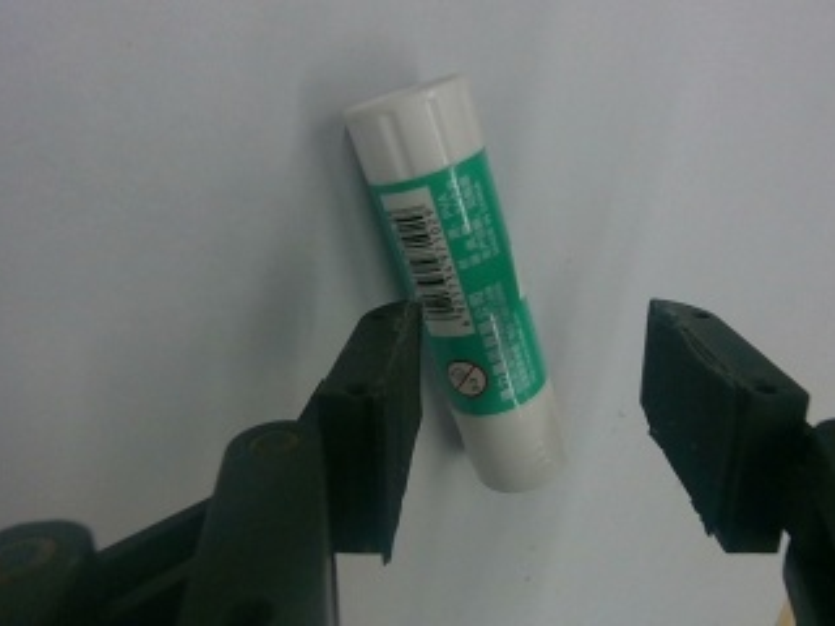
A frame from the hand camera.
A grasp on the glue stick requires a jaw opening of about 2.1cm.
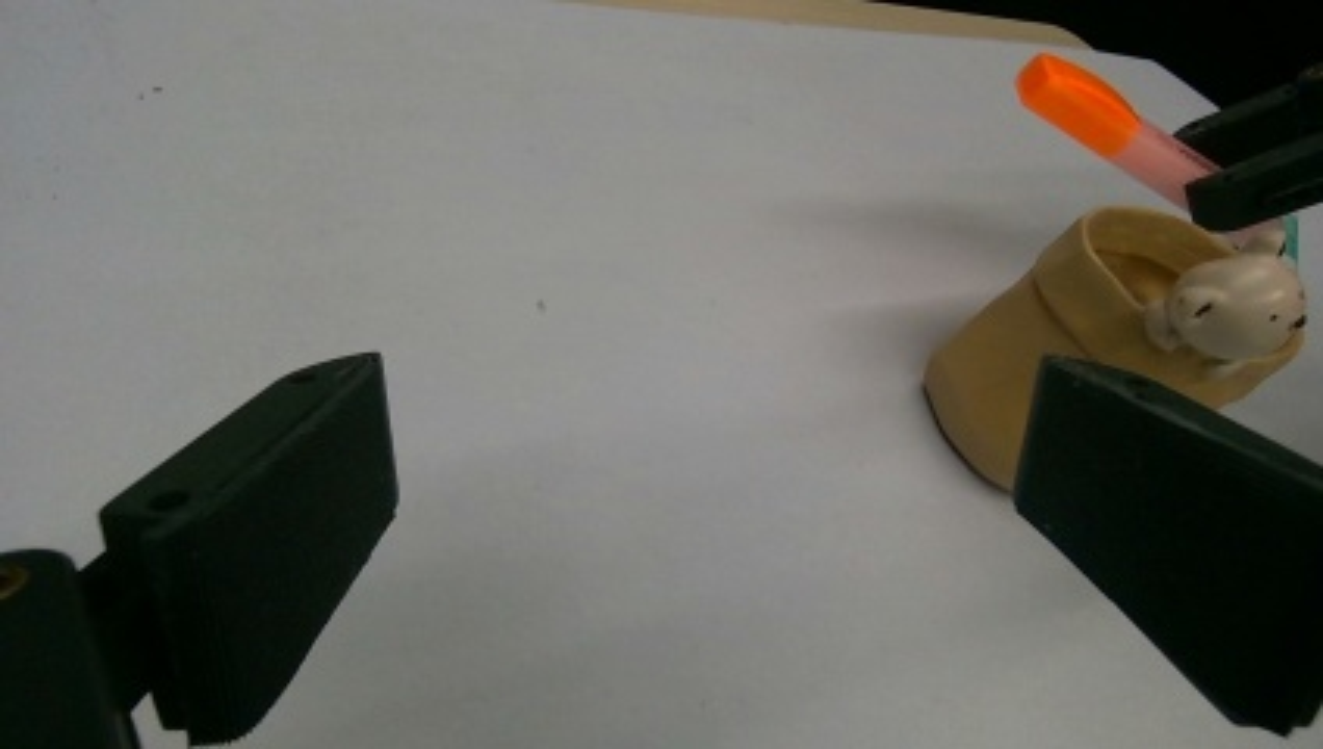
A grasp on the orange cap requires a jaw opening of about 2.0cm.
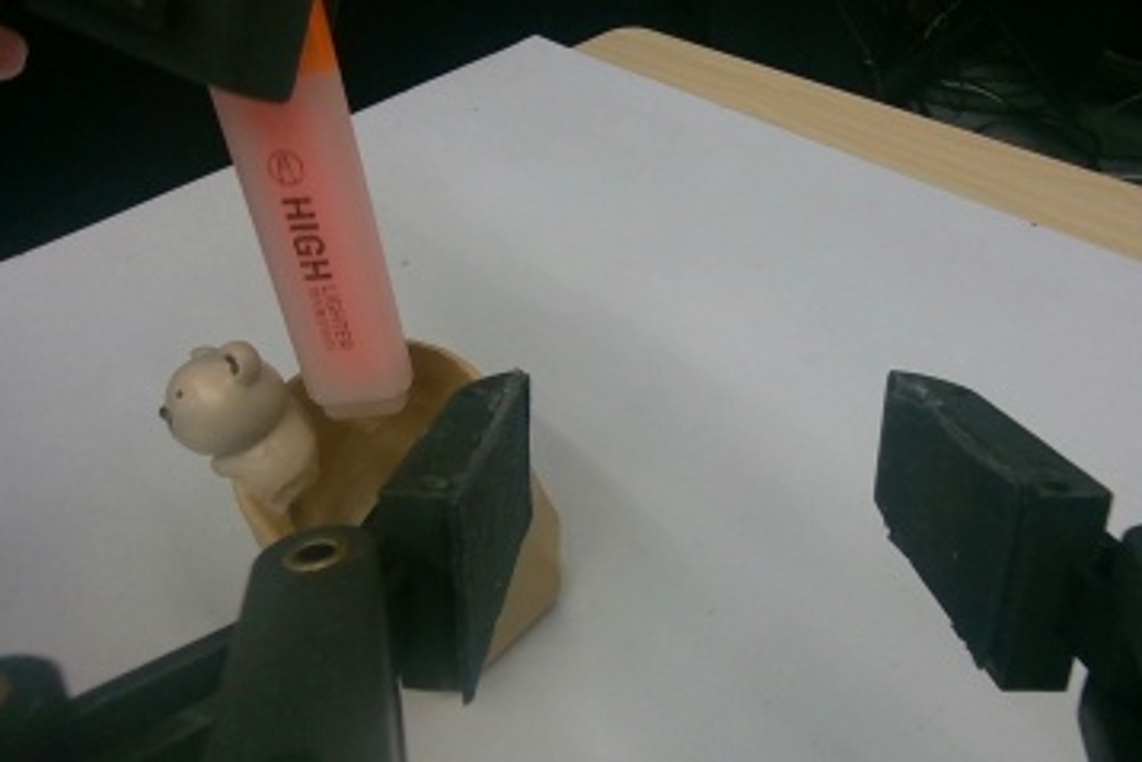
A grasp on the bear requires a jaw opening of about 2.4cm.
